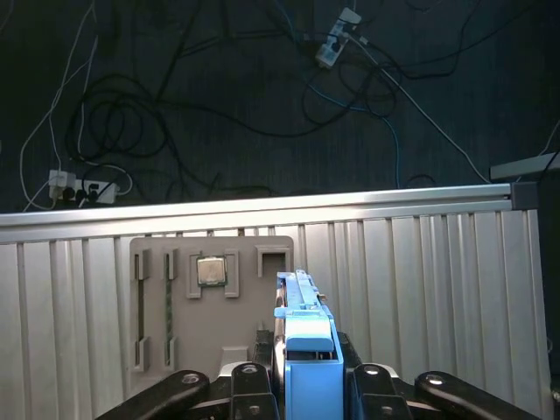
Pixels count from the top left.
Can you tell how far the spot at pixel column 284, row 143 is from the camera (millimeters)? 1299
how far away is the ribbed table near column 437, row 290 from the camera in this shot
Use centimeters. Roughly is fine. 47
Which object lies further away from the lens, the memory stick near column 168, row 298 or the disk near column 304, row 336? memory stick
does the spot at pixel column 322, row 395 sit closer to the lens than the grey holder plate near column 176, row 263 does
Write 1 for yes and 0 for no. 1
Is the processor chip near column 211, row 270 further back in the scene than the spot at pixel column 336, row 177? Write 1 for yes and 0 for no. 0
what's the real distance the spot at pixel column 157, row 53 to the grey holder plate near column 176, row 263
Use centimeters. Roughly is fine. 111
